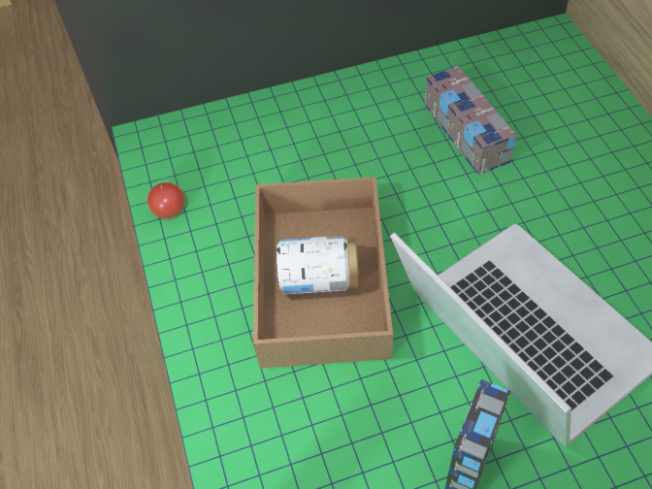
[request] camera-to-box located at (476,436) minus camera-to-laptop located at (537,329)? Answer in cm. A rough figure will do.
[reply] Just about -26 centimetres.
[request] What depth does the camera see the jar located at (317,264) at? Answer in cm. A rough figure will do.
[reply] The jar located at (317,264) sits about 116 centimetres away.
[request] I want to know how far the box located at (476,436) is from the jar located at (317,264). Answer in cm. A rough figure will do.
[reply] Best guess: 38 centimetres.
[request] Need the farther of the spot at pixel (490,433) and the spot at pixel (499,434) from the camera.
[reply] That would be the spot at pixel (499,434).
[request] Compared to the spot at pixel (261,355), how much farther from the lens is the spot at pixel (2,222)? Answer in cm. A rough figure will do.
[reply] Looks like 107 centimetres.
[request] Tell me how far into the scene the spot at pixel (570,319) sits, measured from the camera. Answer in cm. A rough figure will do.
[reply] 116 centimetres or so.
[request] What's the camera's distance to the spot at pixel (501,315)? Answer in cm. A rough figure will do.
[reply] I'd say 117 centimetres.
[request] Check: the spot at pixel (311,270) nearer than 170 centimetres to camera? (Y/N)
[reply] Y
